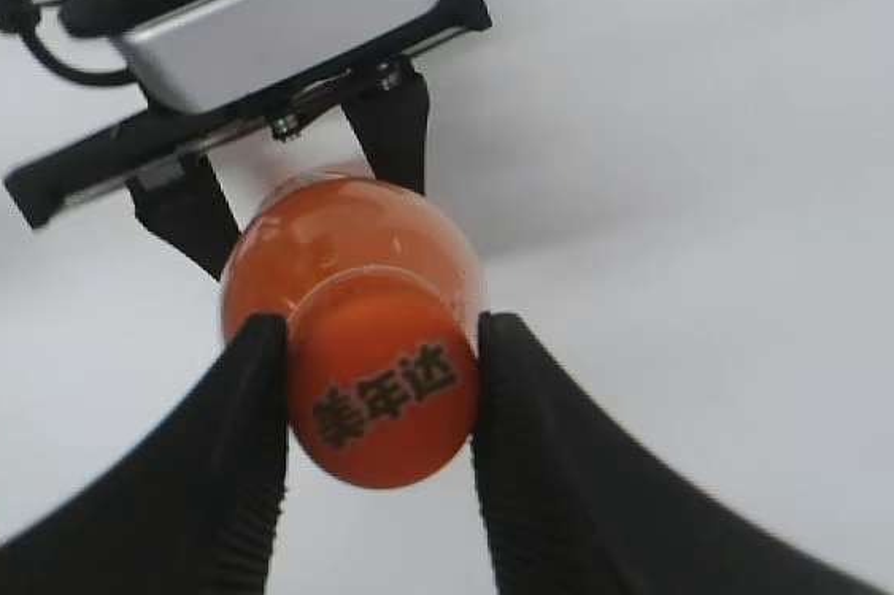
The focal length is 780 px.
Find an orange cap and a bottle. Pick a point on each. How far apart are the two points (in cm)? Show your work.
Orange cap: pixel (383, 381), depth ≈ 11.3 cm
Bottle: pixel (369, 273), depth ≈ 12.7 cm
Difference in the image plane ≈ 1.5 cm
Depth difference = 12.7 − 11.3 = 1.4 cm
Straight-line distance = √(difference in the image plane² + depth difference²) = √(1.5² + 1.4²) = 2.1 cm
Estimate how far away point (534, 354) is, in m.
0.103
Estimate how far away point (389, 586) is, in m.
0.362
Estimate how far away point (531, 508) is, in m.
0.084
